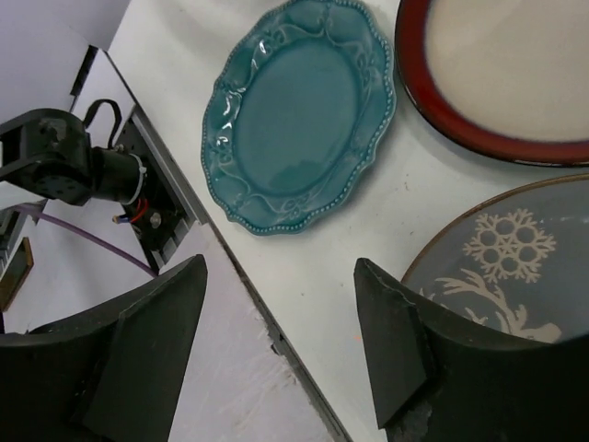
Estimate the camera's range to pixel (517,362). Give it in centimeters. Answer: From the lens, pixel (517,362) is about 4.4 cm away.
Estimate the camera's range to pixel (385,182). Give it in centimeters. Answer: From the lens, pixel (385,182) is about 26.2 cm away.
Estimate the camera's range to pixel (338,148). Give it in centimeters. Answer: From the lens, pixel (338,148) is about 28.4 cm away.
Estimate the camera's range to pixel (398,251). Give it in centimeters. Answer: From the lens, pixel (398,251) is about 25.0 cm away.
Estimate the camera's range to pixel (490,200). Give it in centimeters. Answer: From the lens, pixel (490,200) is about 19.8 cm away.
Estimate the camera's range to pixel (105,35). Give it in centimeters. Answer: From the lens, pixel (105,35) is about 61.2 cm away.
